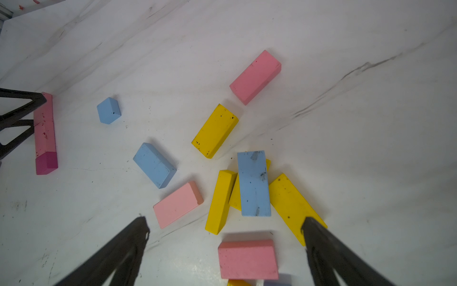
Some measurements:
**Which is horizontally closer to the left edge of the image, the pink block at (264, 68) or the blue block at (151, 161)?**
the blue block

**If pixel rows were numbered from the bottom of the photo upward, which of the pink brick at (246, 258) or the blue brick at (108, 110) would sit on a higher-numbered row?**
the blue brick

**Would a robot be mistaken if it reported that the blue block at (151, 161) appears right of the pink brick at (246, 258) in the camera image?**
yes

**Viewing this photo on a small screen that starts at the top and scrolls down, which of the blue brick at (108, 110) or the blue block at (151, 161) comes into view last?**
the blue block

**If this image loads line by line from the bottom up, which of the blue block at (151, 161) or the pink brick at (246, 258) appears on screen first?**
the pink brick

